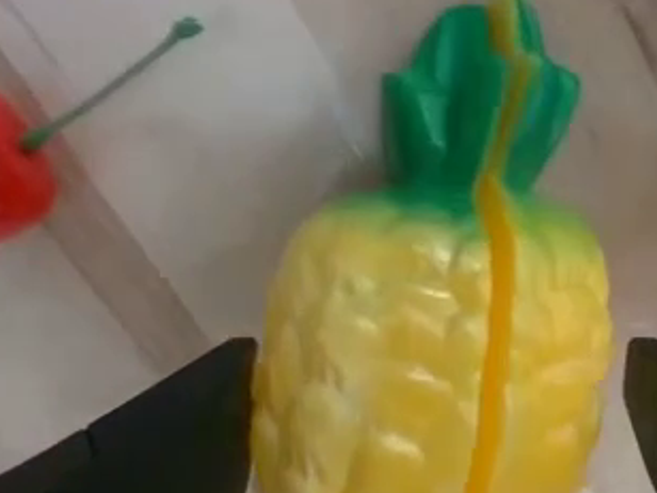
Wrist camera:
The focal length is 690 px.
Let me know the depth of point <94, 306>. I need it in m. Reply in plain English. From the lens, point <94, 306> is about 0.13 meters away.
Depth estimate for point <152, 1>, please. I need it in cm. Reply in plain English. From the viewpoint of this photo, point <152, 1> is 11 centimeters away.
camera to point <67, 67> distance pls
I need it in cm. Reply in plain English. The depth of point <67, 67> is 12 centimeters.
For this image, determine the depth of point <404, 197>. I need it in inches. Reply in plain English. Point <404, 197> is at a depth of 3 inches.
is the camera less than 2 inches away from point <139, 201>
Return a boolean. false
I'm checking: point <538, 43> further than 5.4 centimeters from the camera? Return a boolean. true
